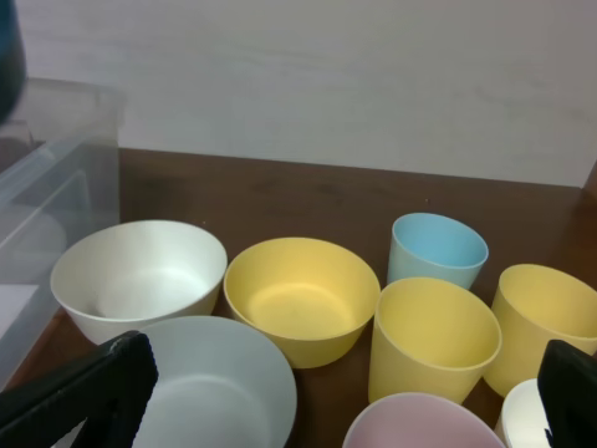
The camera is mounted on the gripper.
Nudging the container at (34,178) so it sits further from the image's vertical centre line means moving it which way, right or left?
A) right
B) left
B) left
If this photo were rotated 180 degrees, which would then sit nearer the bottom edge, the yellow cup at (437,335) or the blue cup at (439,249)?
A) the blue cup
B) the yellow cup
A) the blue cup
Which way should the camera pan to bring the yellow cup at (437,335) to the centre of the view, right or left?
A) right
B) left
A) right
